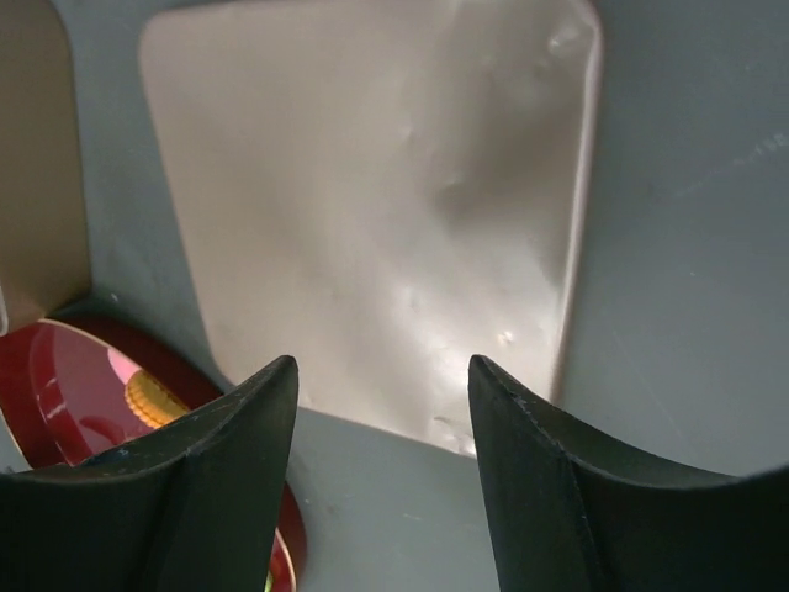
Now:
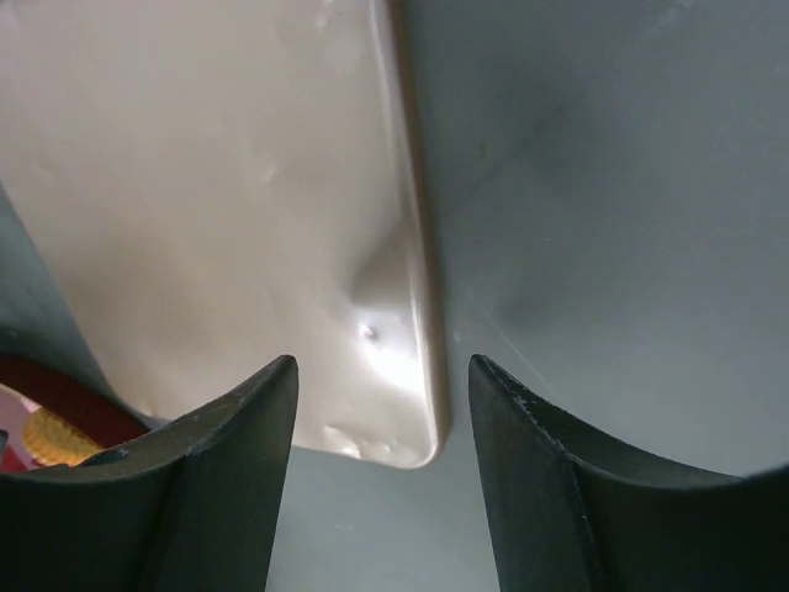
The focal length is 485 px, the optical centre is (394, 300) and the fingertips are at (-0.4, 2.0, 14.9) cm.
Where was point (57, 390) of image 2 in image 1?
[153, 354]
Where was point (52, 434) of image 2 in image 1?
[152, 396]
